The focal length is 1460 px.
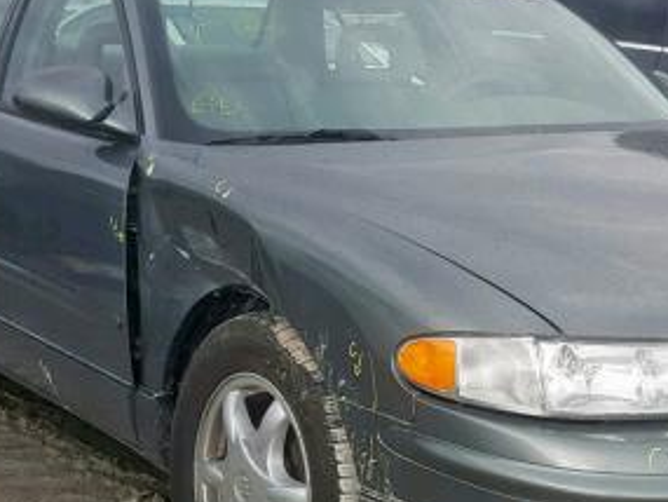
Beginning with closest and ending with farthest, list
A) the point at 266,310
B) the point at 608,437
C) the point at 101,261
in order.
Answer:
the point at 608,437 → the point at 266,310 → the point at 101,261

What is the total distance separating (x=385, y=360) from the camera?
8.45ft

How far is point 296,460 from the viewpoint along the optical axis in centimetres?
295

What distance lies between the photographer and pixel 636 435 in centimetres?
242

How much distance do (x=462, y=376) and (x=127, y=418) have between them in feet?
4.06

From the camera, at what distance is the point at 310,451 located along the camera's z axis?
2766 mm

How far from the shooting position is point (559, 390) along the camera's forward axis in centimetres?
244

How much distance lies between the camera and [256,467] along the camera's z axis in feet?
9.77

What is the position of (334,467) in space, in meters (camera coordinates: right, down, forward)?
(0.00, 0.40, 2.69)

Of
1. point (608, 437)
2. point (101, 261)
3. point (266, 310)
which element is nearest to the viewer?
point (608, 437)

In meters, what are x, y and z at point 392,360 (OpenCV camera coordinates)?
(0.10, 0.19, 2.57)

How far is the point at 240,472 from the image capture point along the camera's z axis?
9.91 ft

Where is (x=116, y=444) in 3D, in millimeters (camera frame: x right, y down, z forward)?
(-653, 584, 4470)

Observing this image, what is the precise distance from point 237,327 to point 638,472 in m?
0.94

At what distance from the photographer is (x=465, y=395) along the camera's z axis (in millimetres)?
2482

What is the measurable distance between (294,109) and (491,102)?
0.55 metres

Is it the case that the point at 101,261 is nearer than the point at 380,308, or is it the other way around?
the point at 380,308

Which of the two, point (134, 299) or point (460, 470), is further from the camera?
point (134, 299)

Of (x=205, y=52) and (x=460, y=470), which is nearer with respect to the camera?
(x=460, y=470)

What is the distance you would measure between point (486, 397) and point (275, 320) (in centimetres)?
58

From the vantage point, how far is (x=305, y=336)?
279 centimetres

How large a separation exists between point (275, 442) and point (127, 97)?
101 cm

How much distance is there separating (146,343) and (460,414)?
1108 millimetres
